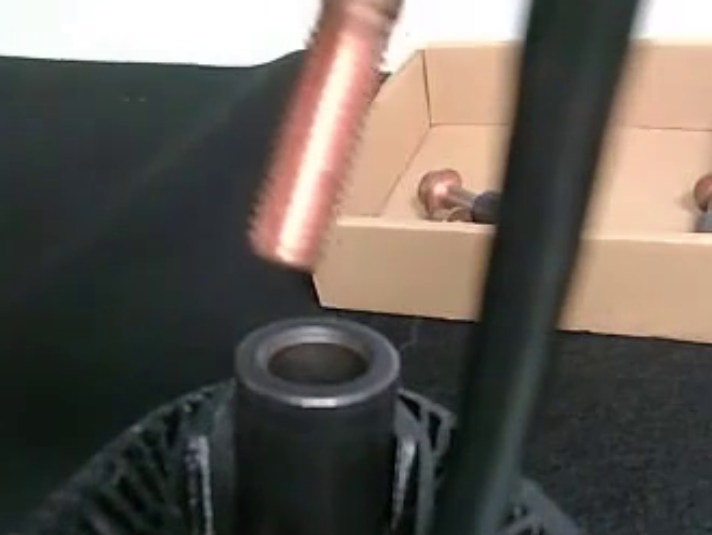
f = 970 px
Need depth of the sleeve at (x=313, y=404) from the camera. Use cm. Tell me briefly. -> The camera sees the sleeve at (x=313, y=404) at a depth of 10.4 cm.
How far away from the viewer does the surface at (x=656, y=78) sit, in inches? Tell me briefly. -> In camera coordinates, the surface at (x=656, y=78) has a depth of 16.9 in.
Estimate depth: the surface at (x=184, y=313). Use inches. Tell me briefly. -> The camera sees the surface at (x=184, y=313) at a depth of 15.1 in.
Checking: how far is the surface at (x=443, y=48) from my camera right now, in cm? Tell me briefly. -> The range from the camera to the surface at (x=443, y=48) is 45.8 cm.
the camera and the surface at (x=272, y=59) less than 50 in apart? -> yep
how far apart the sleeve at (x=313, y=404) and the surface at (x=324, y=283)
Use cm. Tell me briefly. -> Between the sleeve at (x=313, y=404) and the surface at (x=324, y=283), the distance is 25.0 cm.
